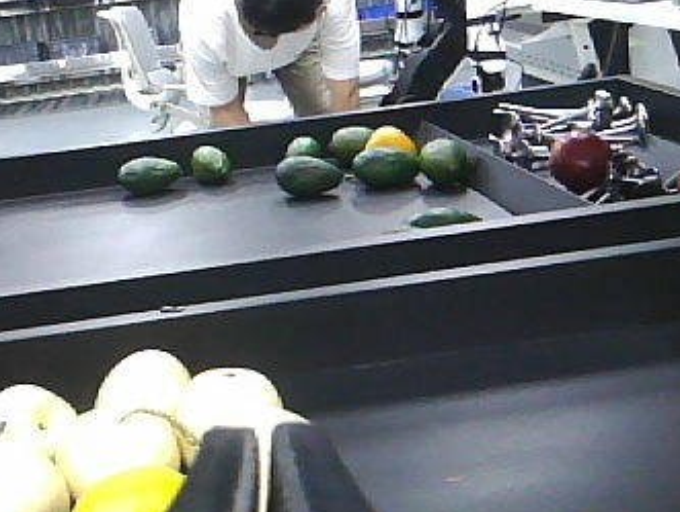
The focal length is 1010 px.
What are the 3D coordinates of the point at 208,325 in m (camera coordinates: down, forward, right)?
(0.059, 0.851, -0.111)

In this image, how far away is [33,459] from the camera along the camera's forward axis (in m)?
0.636

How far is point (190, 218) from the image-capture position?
1387 millimetres

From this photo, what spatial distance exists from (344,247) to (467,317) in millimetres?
148

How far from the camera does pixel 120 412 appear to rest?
694 millimetres

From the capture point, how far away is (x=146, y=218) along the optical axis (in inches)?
55.35

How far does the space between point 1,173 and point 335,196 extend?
0.557 meters

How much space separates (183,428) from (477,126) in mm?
1094

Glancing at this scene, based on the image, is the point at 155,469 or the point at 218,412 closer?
the point at 155,469

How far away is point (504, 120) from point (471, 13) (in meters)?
0.885

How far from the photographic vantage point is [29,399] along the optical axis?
2.348 feet

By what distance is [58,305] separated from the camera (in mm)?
933

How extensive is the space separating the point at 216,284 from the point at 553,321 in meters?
0.307

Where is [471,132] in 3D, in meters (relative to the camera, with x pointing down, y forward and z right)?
(-0.201, 1.677, 0.212)

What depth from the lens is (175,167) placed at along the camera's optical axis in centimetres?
154.5

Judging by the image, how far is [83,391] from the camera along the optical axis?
0.849m

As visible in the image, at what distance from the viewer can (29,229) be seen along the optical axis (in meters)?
1.401

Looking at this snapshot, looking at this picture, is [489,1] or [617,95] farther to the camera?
[489,1]

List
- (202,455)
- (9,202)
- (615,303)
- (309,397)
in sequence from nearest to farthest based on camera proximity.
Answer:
(202,455) < (309,397) < (615,303) < (9,202)

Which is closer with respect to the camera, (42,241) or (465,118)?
(42,241)

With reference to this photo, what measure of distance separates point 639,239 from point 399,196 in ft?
1.489

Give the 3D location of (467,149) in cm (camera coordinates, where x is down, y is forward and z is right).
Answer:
(-14.7, 141.3, 17.3)

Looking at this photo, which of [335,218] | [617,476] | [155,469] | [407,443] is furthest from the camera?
[335,218]
